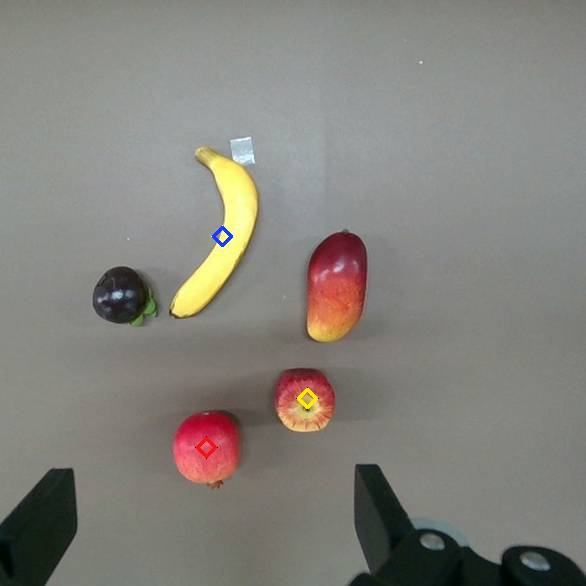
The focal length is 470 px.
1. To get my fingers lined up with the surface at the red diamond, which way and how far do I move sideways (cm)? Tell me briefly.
It comes to 3.5 centimeters left.
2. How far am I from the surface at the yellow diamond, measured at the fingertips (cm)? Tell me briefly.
Approximately 35.7 centimeters.
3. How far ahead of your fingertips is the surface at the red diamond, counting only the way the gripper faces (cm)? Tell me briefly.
Approximately 33.9 centimeters.
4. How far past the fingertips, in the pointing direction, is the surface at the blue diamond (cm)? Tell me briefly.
Roughly 35.9 centimeters ahead of the tips.
